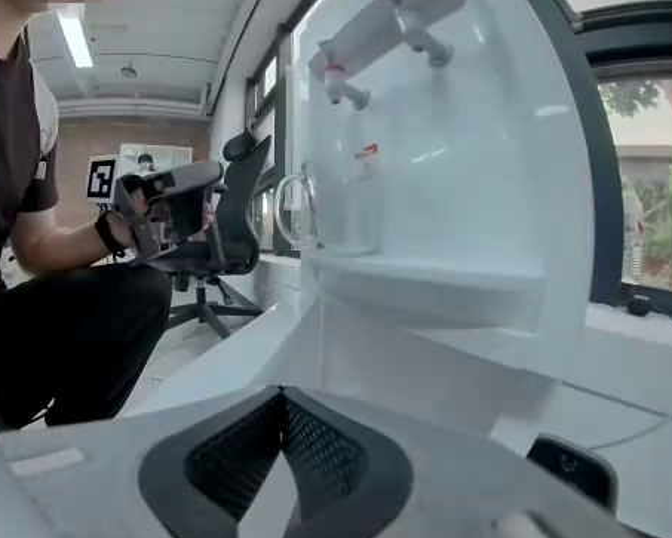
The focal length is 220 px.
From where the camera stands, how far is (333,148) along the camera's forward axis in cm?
28.7

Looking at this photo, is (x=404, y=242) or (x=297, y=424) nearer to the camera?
(x=297, y=424)

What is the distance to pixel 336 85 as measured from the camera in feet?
0.704

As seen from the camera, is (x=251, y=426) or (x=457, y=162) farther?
(x=457, y=162)

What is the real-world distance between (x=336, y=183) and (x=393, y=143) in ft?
0.302

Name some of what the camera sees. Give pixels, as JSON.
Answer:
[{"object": "door", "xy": [246, 363]}, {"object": "water dispenser", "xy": [453, 123]}]

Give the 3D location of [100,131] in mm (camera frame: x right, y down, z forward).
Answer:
(-3225, -2075, 1795)

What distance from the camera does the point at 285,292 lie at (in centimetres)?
102.6

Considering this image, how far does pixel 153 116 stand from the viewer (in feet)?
7.249

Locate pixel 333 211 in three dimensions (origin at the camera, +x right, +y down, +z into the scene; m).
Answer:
(-0.003, -0.075, 0.289)

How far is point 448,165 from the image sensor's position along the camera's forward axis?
180mm

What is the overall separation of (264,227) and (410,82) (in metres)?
1.927

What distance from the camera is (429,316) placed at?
0.169 meters

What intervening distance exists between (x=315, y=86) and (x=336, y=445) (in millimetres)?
397

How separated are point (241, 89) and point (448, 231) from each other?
305.0 centimetres

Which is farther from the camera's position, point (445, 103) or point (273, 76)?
point (273, 76)

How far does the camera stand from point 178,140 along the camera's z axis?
8.342 feet

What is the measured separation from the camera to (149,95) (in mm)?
1955
